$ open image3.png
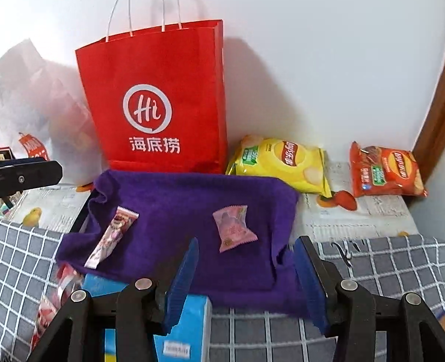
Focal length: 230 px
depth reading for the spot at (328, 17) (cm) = 28
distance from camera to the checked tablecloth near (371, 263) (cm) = 27
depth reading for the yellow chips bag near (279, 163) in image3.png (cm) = 39
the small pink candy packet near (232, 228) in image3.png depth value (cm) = 31
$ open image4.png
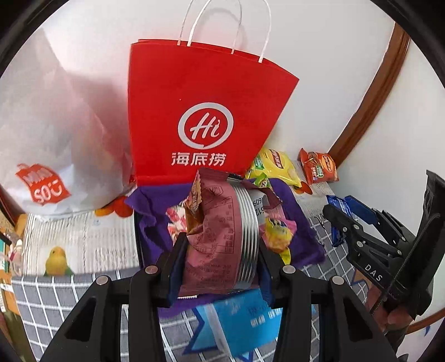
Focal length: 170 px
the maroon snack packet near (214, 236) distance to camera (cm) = 8
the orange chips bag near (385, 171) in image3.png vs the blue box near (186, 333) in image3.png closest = blue box
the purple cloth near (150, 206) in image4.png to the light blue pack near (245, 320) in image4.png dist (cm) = 25
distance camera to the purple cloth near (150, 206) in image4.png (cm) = 30
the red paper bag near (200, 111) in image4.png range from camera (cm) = 22
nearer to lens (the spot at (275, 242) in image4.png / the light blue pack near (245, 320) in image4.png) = light blue pack near (245, 320) in image4.png
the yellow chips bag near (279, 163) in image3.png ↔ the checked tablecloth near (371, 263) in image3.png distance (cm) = 23
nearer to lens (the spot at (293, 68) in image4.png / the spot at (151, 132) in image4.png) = spot at (151, 132) in image4.png
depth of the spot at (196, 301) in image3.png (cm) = 21
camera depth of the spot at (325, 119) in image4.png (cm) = 44
